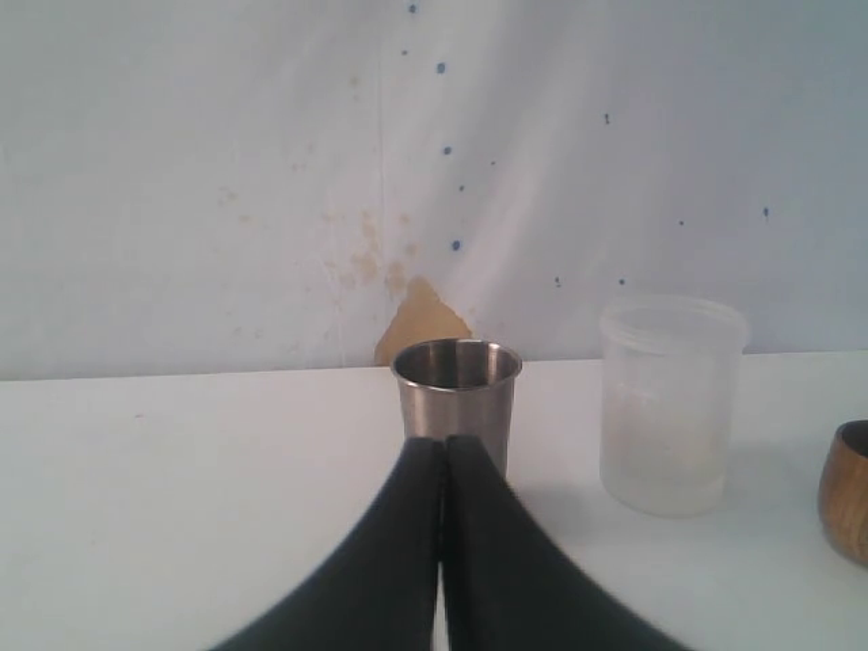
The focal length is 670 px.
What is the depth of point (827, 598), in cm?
39.0
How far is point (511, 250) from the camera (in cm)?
71.3
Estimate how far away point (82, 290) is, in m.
0.71
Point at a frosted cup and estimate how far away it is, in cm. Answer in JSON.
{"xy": [673, 349], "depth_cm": 43.0}
